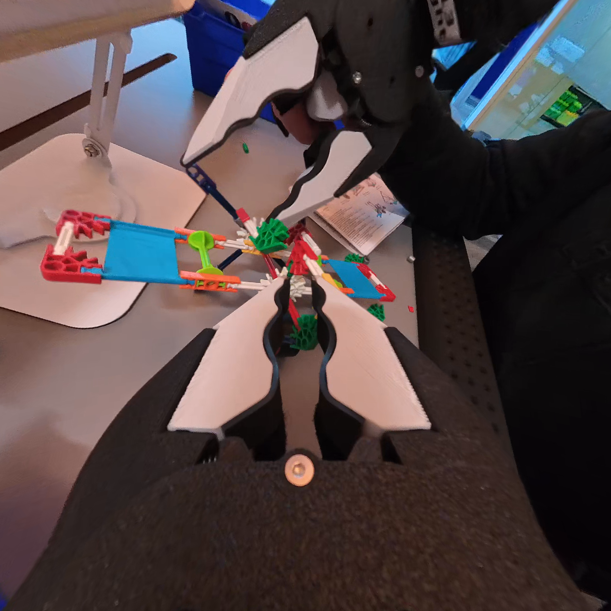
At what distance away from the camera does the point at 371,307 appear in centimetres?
31.9

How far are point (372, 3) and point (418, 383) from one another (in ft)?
0.650

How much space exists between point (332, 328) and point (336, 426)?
1.35 inches

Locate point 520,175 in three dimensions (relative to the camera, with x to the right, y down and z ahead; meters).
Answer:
(0.293, -0.177, 0.349)

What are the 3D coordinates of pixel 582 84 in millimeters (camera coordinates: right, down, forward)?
(3032, -2418, 2809)

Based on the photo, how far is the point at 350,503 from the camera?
0.152ft

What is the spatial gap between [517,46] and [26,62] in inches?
202.47

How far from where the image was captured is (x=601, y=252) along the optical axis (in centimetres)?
26.5

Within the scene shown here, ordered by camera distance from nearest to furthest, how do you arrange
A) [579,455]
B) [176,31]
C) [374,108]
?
[374,108]
[579,455]
[176,31]

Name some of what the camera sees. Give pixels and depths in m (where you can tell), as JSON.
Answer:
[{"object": "grey table", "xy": [66, 380], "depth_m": 0.188}, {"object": "colourful rod-and-connector model", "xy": [231, 251]}]

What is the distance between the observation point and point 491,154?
364 mm

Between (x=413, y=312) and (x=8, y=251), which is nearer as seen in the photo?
(x=8, y=251)

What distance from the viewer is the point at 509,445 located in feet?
0.867

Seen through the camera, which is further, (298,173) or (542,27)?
(542,27)

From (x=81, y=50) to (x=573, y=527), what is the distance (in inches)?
35.23

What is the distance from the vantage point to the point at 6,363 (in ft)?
0.596

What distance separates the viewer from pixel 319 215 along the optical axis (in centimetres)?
37.7

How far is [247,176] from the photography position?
374mm
